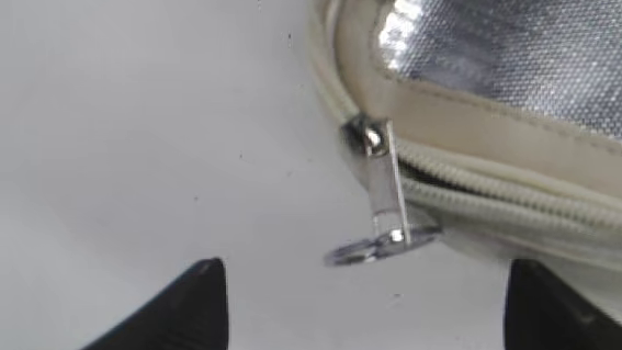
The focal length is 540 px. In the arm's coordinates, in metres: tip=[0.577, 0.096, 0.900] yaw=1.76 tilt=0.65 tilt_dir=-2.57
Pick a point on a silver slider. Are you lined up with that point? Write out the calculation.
Silver slider: at (368, 140)
Going straight down, the gripper lands at: (437, 296)
Offset right in the image ≈ 0.002 m
Offset up in the image ≈ 0.037 m
Image right, in the arm's axes = (cos(yaw), sin(yaw)) = (cos(1.76), sin(1.76)) = (-0.188, 0.982)
Image up, in the arm's axes = (-sin(yaw), cos(yaw)) = (-0.982, -0.188)
Move = offset right · image right + offset up · image up = 0.002 · (-0.188, 0.982) + 0.037 · (-0.982, -0.188) = (-0.037, -0.005) m
Target = tip + move = (0.577, 0.096) + (-0.037, -0.005) = (0.540, 0.091) m
Length of the move = √((-0.037)² + (-0.005)²) = 0.037 m
Lined up (within 0.02 m)? 0.037 ≥ 0.02, so no
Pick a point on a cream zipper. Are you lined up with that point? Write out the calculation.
Cream zipper: at (527, 198)
Going straight down, the gripper lands at: (437, 296)
Offset right in the image ≈ 0.035 m
Offset up in the image ≈ 0.024 m
Image right, in the arm's axes = (cos(yaw), sin(yaw)) = (cos(1.76), sin(1.76)) = (-0.188, 0.982)
Image up, in the arm's axes = (-sin(yaw), cos(yaw)) = (-0.982, -0.188)
Move = offset right · image right + offset up · image up = 0.035 · (-0.188, 0.982) + 0.024 · (-0.982, -0.188) = (-0.030, 0.030) m
Target = tip + move = (0.577, 0.096) + (-0.030, 0.030) = (0.547, 0.126) m
Length of the move = √((-0.030)² + 0.030²) = 0.042 m
Lined up (within 0.02 m)? 0.042 ≥ 0.02, so no
